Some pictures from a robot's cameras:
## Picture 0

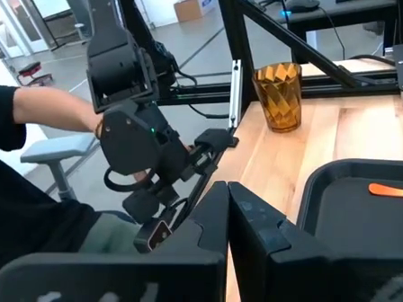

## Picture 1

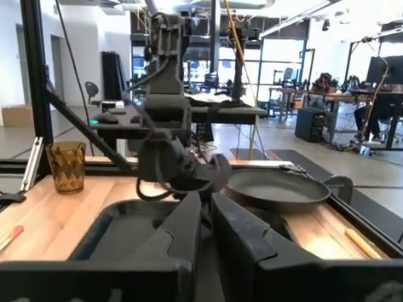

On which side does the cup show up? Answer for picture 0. right
